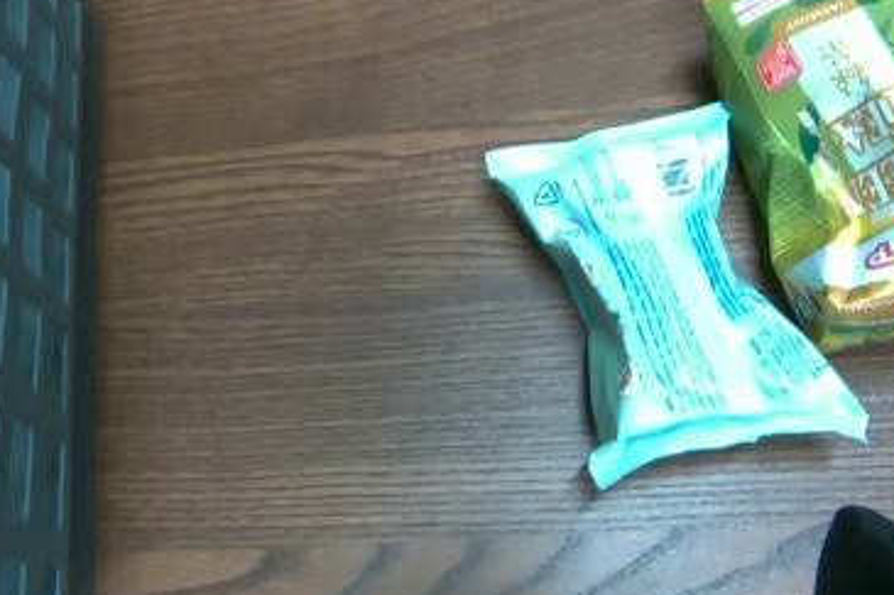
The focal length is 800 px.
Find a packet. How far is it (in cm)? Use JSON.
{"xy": [711, 378], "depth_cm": 23.6}
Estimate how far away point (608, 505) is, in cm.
25.9
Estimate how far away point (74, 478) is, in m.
0.26
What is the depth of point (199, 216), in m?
0.33
